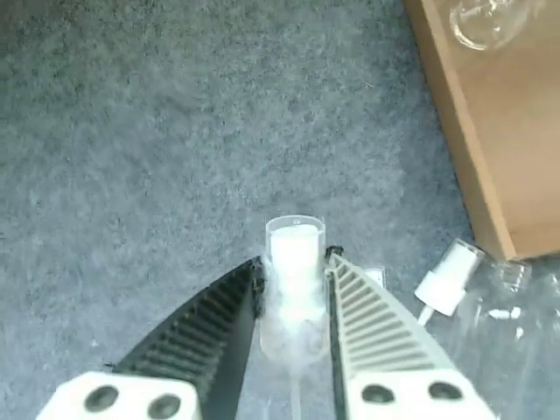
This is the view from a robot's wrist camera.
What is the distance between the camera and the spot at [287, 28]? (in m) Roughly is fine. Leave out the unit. 0.23
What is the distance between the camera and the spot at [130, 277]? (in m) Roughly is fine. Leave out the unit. 0.27
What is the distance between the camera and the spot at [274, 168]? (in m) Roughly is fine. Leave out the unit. 0.24
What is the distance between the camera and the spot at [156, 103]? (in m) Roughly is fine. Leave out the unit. 0.25
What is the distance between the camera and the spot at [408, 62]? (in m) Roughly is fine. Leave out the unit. 0.22
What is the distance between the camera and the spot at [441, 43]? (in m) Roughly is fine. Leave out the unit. 0.18
